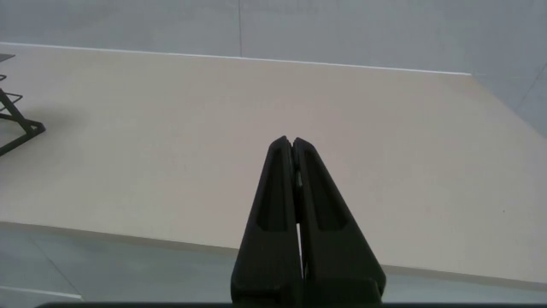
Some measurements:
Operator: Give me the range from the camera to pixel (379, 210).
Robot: 35.9 centimeters
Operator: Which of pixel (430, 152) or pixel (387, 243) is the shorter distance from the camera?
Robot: pixel (387, 243)
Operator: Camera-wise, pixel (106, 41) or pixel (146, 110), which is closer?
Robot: pixel (146, 110)
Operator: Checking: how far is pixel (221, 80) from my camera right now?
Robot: 61.6 centimeters
